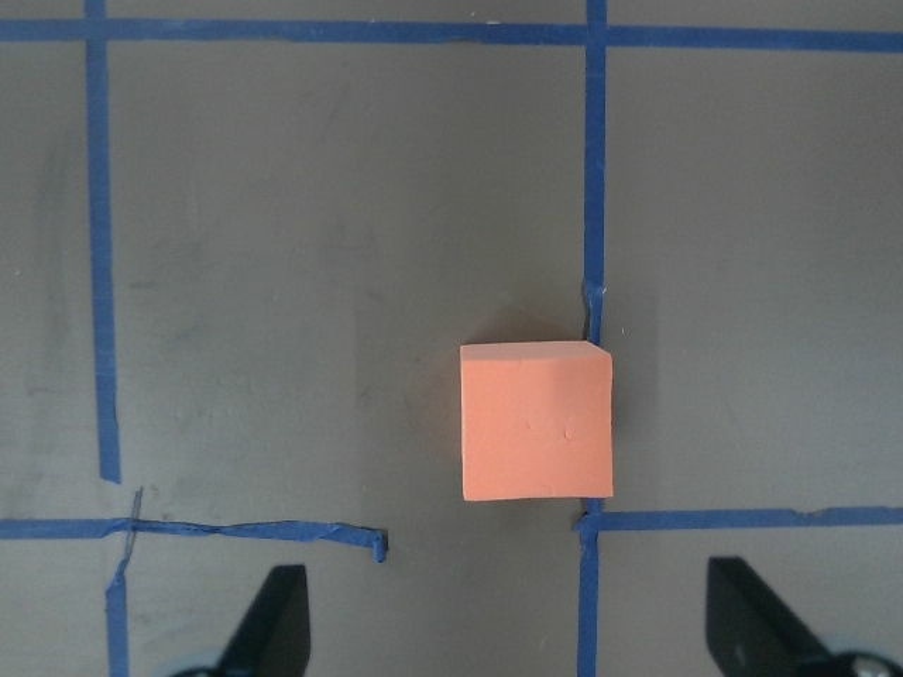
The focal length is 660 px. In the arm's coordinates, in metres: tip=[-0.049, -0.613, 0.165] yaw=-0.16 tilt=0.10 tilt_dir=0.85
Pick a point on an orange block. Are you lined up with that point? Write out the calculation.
Orange block: at (534, 398)
Where the gripper would land: (472, 478)
Error right in the image ~ 0.025 m
Error up in the image ~ 0.032 m
Image right, in the arm's axes = (cos(yaw), sin(yaw)) = (cos(-0.16), sin(-0.16)) = (0.987, -0.159)
Image up, in the arm's axes = (-sin(yaw), cos(yaw)) = (0.159, 0.987)
Move = error right * image right + error up * image up = 0.025 * (0.987, -0.159) + 0.032 * (0.159, 0.987) = (0.030, 0.028) m
Target = tip + move = (-0.049, -0.613) + (0.030, 0.028) = (-0.019, -0.585) m
Distance to move = sqrt(0.030**2 + 0.028**2) = 0.041 m
Lined up (within 0.02 m)? 0.041 >= 0.02, so no
